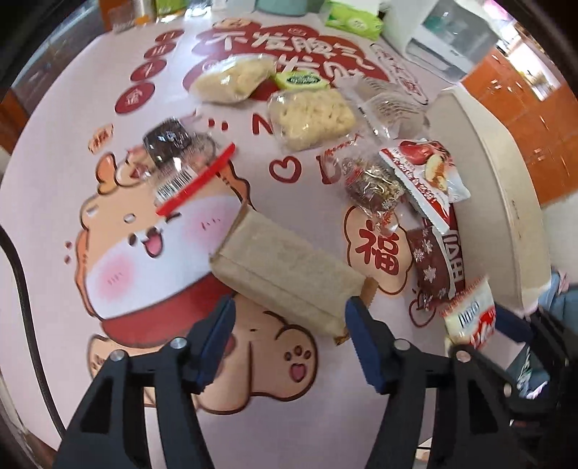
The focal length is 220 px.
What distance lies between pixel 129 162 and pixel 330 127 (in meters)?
0.193

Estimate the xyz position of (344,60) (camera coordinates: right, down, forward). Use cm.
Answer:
(9.4, -30.2, 26.2)

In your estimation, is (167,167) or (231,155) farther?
(231,155)

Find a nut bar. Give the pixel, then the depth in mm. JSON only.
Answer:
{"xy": [371, 184], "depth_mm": 174}

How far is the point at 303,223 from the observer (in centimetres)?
18.1

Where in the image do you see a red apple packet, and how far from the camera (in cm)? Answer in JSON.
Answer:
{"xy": [426, 177], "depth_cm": 16.9}

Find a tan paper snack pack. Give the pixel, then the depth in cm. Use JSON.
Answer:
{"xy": [285, 274], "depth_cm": 15.3}

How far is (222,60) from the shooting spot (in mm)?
213

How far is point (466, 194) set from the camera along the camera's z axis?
0.620ft

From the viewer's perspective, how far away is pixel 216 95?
163 millimetres

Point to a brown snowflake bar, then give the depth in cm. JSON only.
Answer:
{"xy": [429, 267], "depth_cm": 18.5}

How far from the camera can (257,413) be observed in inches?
5.45

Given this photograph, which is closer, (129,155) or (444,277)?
(129,155)

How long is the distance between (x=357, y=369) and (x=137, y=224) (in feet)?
0.727

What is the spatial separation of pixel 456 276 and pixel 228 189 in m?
0.266

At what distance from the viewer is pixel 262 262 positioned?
152 mm

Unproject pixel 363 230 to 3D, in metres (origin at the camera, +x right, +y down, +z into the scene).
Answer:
(0.069, -0.013, 0.191)

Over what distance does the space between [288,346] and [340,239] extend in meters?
0.096

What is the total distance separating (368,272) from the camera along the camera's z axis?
183mm

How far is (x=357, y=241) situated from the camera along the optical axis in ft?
0.614

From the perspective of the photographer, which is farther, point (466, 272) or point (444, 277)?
point (466, 272)
